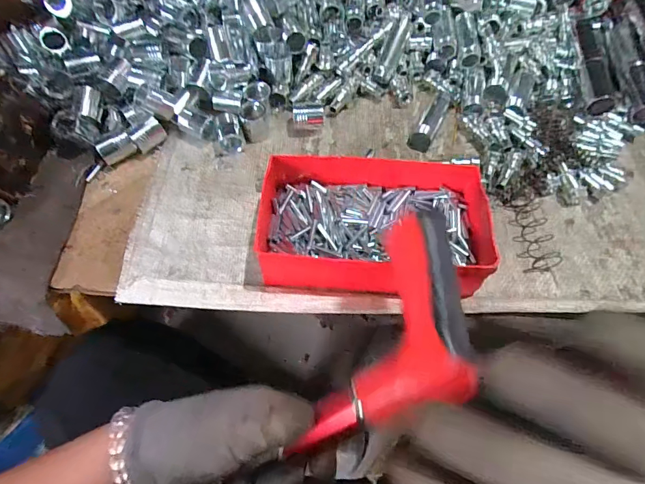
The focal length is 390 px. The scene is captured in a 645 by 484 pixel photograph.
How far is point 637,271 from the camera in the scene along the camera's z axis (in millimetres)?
352

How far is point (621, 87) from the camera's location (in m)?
0.443

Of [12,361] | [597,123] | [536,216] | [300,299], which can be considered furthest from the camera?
[12,361]

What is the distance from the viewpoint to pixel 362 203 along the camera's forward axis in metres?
0.365

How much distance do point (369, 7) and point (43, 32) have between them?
14.52 inches

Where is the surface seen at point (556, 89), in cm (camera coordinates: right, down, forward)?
(27.5, -18.0, 46.2)

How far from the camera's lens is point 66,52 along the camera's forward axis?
0.428 m

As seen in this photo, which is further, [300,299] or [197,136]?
[197,136]

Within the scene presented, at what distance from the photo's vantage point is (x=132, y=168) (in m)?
0.421

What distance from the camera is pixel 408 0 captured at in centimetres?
48.0

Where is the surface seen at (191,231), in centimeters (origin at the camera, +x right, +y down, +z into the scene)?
(-12.7, -1.0, 37.9)

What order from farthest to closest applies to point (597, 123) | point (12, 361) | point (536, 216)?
point (12, 361) → point (597, 123) → point (536, 216)

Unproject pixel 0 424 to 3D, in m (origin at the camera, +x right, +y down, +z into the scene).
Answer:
(-0.637, 0.360, 0.777)

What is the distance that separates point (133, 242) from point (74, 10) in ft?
0.951

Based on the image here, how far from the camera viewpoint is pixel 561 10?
1.672 feet

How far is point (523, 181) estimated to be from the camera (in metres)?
0.400

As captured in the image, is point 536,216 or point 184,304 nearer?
point 184,304

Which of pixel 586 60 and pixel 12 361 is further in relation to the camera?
pixel 12 361

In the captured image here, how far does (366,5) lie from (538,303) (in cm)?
39.8

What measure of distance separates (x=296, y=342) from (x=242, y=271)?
0.597m

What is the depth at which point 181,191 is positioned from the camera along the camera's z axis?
39.9cm

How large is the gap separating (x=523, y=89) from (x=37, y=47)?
547 millimetres

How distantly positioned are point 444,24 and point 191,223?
365mm
